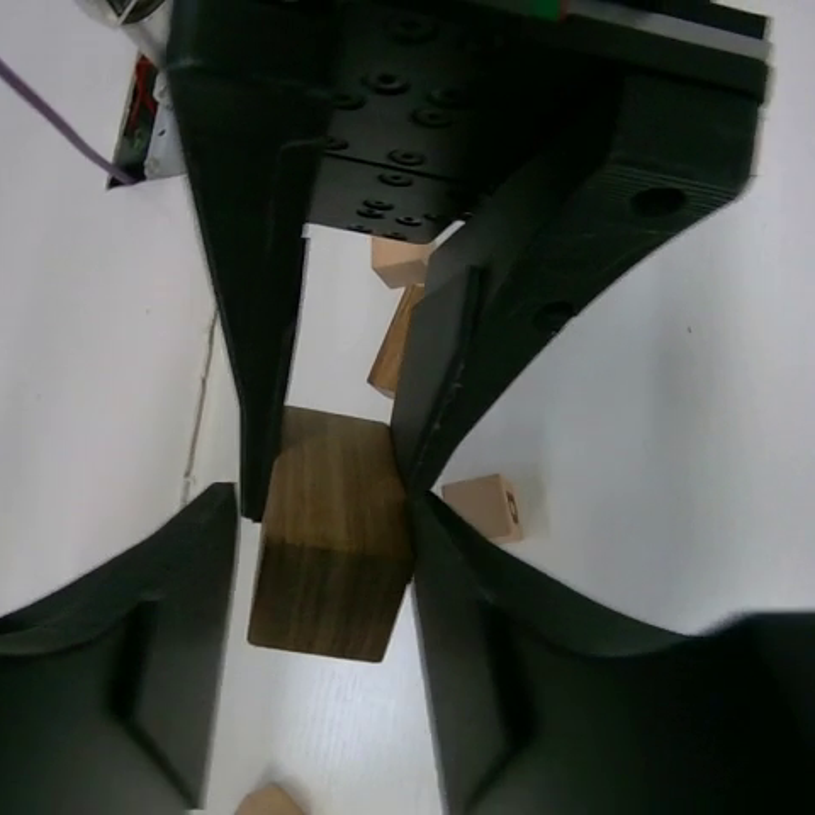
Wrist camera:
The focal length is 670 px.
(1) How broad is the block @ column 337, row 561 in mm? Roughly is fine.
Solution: 29
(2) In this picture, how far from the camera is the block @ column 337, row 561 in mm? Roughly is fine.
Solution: 131
